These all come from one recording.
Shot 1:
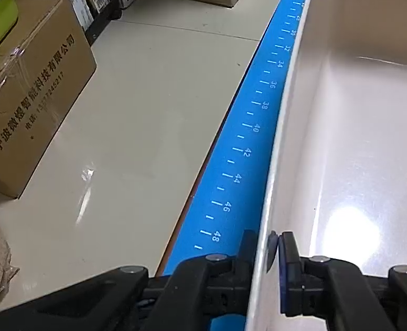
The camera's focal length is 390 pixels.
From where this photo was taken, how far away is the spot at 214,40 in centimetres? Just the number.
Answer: 95.5
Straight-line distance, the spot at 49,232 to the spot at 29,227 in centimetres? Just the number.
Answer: 5.4
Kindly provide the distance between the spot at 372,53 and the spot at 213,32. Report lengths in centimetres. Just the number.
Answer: 75.0
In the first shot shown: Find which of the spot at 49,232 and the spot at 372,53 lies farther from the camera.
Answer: spot at 49,232
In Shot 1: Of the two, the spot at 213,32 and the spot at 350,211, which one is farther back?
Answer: spot at 213,32
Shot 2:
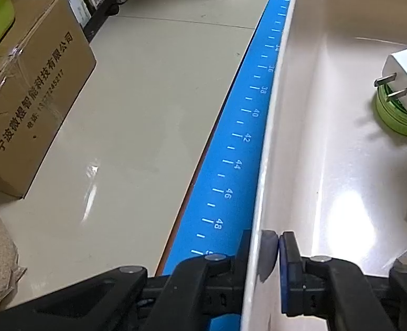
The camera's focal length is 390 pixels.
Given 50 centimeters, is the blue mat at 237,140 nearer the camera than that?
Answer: yep
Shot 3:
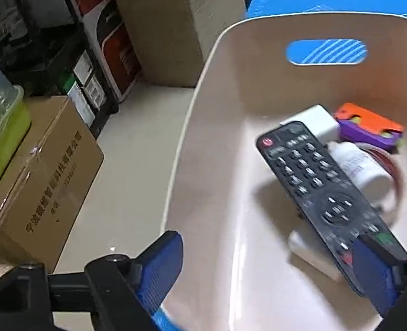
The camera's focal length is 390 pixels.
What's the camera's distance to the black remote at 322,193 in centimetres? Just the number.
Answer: 29.6
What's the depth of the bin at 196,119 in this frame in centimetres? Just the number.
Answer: 30.4
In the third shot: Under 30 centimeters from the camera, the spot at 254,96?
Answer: nope
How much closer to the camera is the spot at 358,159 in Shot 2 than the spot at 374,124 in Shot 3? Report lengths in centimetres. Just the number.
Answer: 13.7
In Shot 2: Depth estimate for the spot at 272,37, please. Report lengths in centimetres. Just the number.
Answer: 27.9
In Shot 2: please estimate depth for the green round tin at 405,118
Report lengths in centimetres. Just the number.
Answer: 21.9
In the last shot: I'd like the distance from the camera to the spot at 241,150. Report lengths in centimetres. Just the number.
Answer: 40.9
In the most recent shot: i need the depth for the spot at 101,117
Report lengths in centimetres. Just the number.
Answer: 120.9
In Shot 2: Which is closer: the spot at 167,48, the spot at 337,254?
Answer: spot at 337,254
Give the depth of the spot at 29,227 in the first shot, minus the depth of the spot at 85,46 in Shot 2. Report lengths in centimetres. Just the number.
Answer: -11.5
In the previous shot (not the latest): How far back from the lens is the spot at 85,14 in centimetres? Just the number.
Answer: 93.6
